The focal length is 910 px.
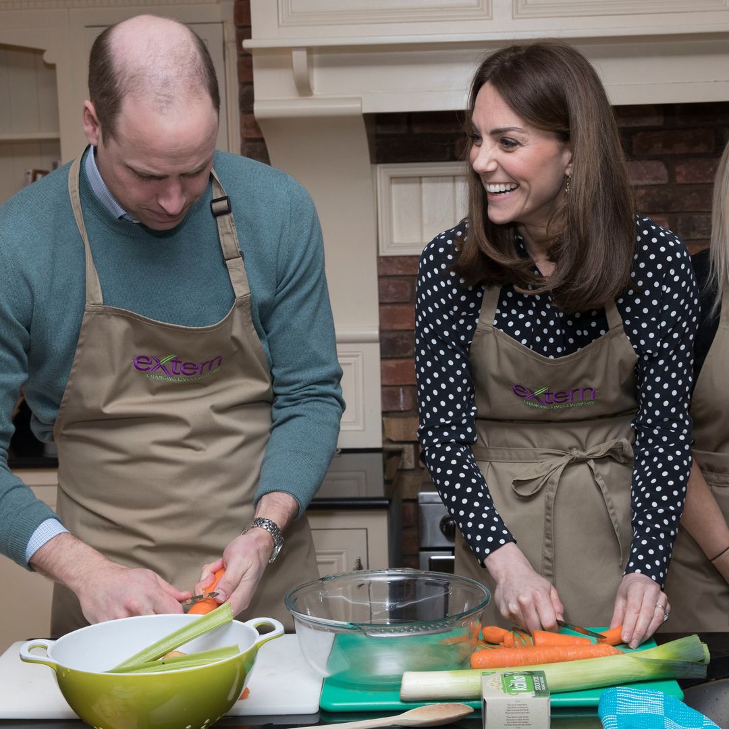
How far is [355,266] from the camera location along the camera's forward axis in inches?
96.9

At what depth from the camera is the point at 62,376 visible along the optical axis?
132cm

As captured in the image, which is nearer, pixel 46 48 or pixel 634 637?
pixel 634 637

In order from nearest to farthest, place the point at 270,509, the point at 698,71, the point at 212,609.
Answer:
the point at 212,609, the point at 270,509, the point at 698,71

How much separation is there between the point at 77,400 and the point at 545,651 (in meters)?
0.75

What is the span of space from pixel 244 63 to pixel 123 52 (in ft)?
4.81

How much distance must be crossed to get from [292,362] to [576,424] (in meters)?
0.47

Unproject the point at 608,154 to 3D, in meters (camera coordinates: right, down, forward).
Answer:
(0.36, -0.31, 1.35)

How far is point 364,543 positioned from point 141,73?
4.09 feet

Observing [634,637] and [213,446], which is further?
[213,446]

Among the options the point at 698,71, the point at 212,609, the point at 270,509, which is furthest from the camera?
the point at 698,71

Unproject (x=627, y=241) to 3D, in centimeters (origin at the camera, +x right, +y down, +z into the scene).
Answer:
(39, -18, 136)

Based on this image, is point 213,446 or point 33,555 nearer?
point 33,555

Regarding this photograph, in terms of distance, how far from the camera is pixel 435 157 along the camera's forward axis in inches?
95.5

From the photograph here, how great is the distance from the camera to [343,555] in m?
2.09

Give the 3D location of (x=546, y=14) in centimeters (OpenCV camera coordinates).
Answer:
(41, -79, 206)

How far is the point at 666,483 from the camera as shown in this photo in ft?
4.42

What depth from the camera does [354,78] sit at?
2.14 meters

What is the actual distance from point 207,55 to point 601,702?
0.94m

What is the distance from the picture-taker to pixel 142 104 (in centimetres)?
113

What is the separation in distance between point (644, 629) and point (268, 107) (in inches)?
59.1

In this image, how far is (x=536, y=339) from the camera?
143 cm

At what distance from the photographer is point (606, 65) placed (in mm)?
2107
